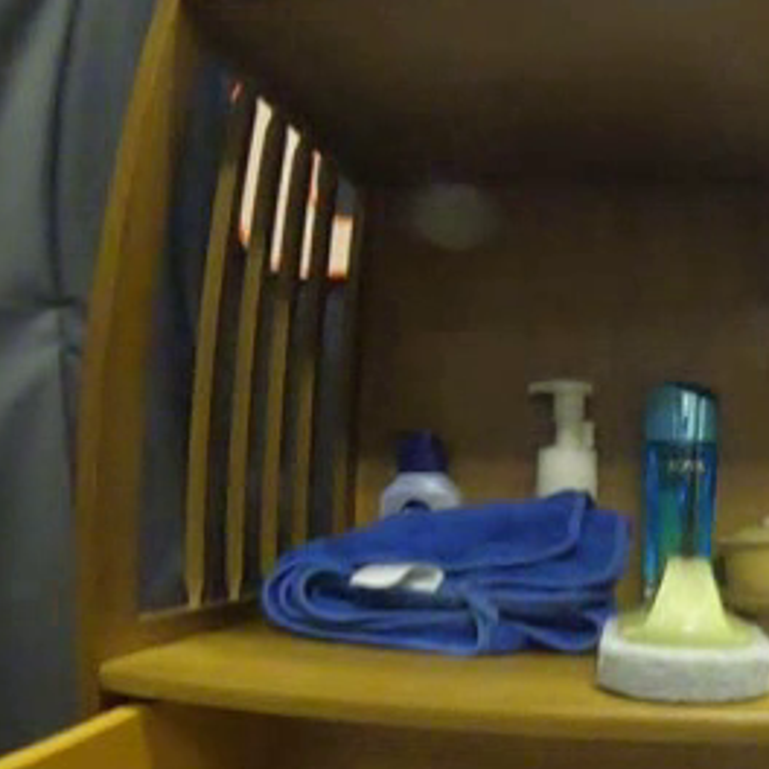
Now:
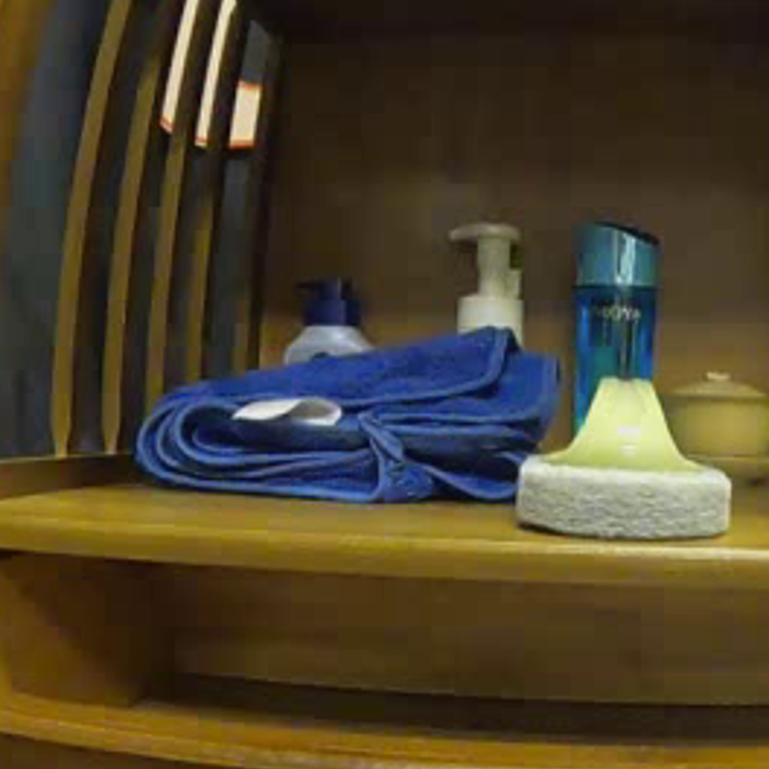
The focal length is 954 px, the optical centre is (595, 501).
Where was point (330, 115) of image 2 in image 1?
[414, 259]
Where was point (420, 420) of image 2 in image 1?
[512, 585]
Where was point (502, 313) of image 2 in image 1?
[578, 466]
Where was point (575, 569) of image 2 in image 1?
[645, 729]
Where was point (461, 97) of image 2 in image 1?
[537, 253]
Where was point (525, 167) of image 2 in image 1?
[596, 311]
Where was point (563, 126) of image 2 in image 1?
[631, 282]
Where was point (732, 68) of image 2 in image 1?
out of view
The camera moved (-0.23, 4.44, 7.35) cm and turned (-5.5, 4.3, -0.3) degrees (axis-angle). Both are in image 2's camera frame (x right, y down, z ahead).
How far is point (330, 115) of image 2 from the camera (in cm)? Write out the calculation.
Same point in image 1: (414, 259)
Lens distortion: too large to triangulate
Estimated depth ≈ 66.9 cm
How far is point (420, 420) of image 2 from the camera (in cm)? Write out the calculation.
Same point in image 1: (512, 585)
Lens distortion: too large to triangulate
Estimated depth ≈ 43.3 cm
